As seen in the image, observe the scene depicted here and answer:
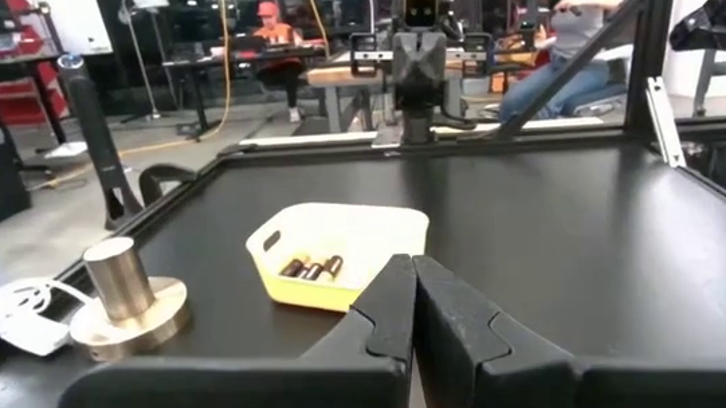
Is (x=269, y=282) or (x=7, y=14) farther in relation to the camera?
(x=7, y=14)

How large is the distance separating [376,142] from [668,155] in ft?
1.711

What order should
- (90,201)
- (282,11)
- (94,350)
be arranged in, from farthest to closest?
(282,11) → (90,201) → (94,350)

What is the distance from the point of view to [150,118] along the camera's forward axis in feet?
16.641

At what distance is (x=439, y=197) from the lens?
26.67 inches

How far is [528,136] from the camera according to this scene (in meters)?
0.860

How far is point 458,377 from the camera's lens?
66 millimetres

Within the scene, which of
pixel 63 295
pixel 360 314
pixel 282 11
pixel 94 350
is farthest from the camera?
pixel 282 11

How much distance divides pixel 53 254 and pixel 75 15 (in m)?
3.014

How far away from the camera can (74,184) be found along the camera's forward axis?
3686mm

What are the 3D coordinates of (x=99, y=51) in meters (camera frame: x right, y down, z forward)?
(-2.728, -1.581, 4.516)

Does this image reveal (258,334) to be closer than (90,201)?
Yes

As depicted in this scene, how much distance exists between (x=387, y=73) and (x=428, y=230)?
223 millimetres

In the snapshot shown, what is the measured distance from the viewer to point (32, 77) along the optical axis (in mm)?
3534

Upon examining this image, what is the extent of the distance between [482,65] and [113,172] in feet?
9.793

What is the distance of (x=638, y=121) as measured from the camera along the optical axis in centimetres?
78.3

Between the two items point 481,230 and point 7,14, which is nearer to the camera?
point 481,230

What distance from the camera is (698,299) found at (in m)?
0.394

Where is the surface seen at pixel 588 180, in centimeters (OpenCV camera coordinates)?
(35.7, -3.7, 67.8)

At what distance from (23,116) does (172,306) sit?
4.697 metres

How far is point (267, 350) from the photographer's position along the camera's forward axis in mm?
394

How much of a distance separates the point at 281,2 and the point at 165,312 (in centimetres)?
439.2

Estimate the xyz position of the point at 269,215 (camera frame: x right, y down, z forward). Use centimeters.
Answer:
(-14.7, 1.8, 68.4)
